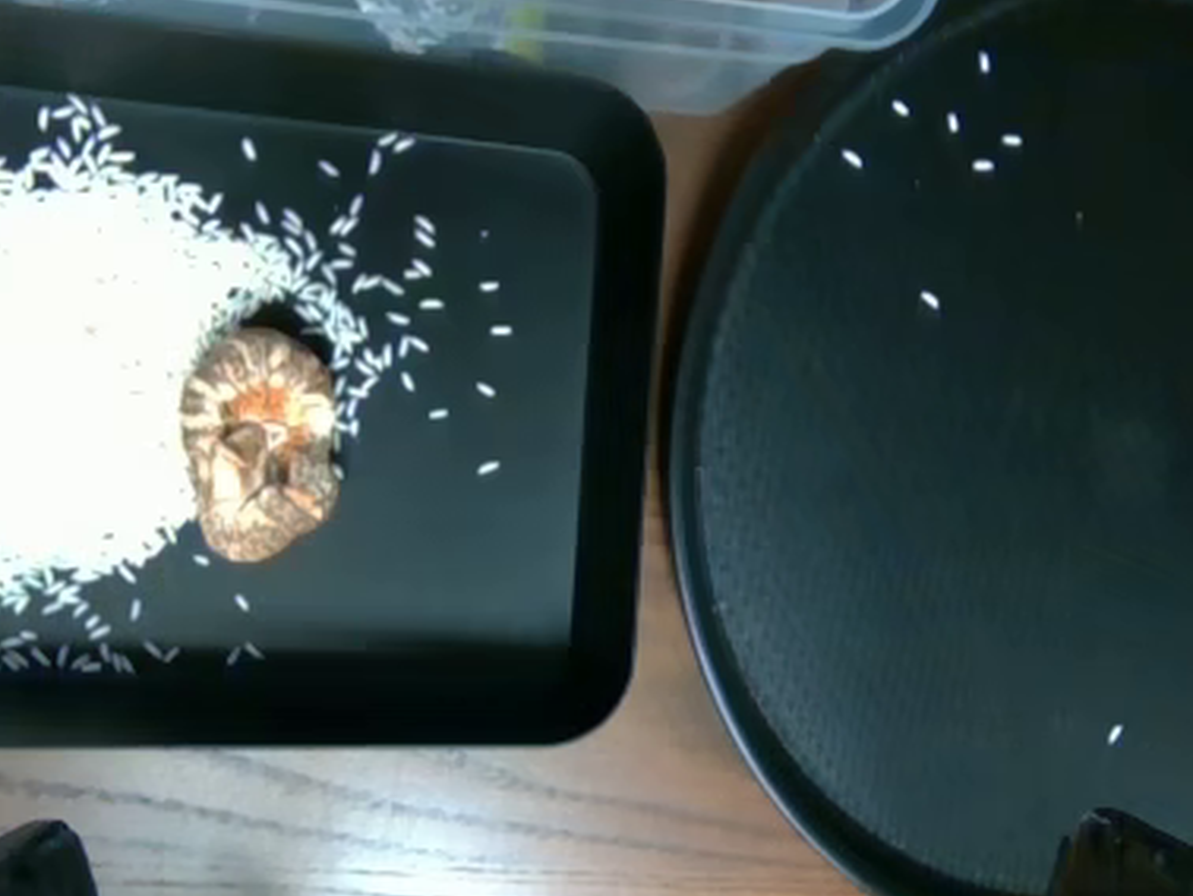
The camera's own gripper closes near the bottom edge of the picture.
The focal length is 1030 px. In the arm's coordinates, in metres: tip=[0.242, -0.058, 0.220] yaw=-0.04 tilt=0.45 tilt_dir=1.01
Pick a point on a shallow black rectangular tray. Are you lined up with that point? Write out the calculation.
Shallow black rectangular tray: pixel (446, 613)
Where the gripper would land: (401, 566)
Gap right in the image ≈ 0.015 m
Gap up in the image ≈ -0.014 m
Image right, in the arm's axes = (cos(yaw), sin(yaw)) = (cos(-0.04), sin(-0.04)) = (0.999, -0.040)
Image up, in the arm's axes = (-sin(yaw), cos(yaw)) = (0.040, 0.999)
Move = gap right × image right + gap up × image up = 0.015 × (0.999, -0.040) + (-0.014) × (0.040, 0.999) = (0.014, -0.015) m
New position = tip + move = (0.242, -0.058) + (0.014, -0.015) = (0.256, -0.073) m
Distance to move = √(0.014² + (-0.015)²) = 0.021 m
Lined up (within 0.02 m)? 0.021 ≥ 0.02, so no
